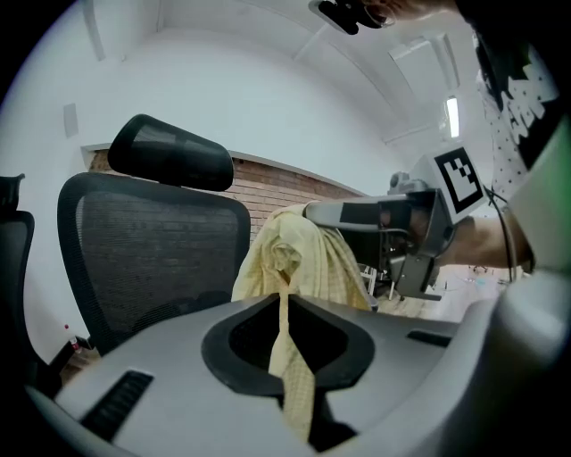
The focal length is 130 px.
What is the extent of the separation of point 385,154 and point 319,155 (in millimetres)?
2103

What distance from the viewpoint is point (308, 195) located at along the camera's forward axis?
4.340ft

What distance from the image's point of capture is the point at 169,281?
0.782ft

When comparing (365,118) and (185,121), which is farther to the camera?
(365,118)

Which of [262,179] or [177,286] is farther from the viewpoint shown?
[262,179]

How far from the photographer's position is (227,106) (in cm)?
78.9

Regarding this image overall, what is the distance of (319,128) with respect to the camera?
1241 millimetres

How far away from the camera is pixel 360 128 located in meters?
1.688

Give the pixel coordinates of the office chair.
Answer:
[153, 259]

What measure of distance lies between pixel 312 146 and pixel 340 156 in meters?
0.428

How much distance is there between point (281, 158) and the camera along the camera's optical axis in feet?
3.374

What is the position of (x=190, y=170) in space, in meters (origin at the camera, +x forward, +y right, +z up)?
(0.341, -0.278, 0.170)

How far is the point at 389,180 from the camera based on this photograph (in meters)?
2.177

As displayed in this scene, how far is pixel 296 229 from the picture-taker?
0.442 feet

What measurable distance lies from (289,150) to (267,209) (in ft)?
1.791

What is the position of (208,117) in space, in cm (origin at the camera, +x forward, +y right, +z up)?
(73.2, -53.6, 79.0)

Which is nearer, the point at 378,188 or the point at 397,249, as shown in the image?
the point at 397,249

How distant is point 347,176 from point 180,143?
161.6cm
